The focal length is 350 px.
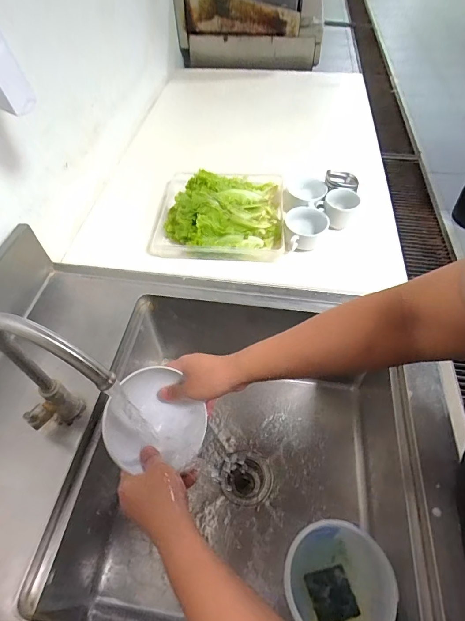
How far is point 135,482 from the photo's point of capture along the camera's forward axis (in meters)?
0.392

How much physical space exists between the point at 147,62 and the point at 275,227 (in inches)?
37.41

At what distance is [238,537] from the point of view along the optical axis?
0.700m

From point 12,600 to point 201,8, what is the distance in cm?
217.1

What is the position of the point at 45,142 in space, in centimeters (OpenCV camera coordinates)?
(-41.7, -37.4, 78.2)

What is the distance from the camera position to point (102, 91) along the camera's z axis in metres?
0.951

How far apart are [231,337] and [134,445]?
362 mm

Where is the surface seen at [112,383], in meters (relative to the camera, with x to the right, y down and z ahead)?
(-0.118, 0.072, 0.347)

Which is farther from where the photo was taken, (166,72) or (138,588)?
(166,72)

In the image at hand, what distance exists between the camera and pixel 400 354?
345 mm

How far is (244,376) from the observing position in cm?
40.8

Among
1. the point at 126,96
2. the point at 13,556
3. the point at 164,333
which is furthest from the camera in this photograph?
the point at 126,96

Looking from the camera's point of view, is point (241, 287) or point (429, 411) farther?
point (241, 287)

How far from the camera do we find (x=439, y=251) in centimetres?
203.5

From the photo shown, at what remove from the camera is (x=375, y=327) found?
34.2cm

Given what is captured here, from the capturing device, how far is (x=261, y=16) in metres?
1.685

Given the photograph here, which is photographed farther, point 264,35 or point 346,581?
point 264,35

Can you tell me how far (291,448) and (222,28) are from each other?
6.358ft

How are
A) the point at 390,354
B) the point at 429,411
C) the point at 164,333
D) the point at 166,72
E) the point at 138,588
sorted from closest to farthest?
the point at 390,354, the point at 429,411, the point at 138,588, the point at 164,333, the point at 166,72

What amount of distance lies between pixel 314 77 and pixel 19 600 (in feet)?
6.100

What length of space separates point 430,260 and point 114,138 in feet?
5.758

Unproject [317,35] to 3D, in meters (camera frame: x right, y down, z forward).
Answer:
(0.449, -1.456, 1.856)

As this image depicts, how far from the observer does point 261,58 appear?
6.260 ft
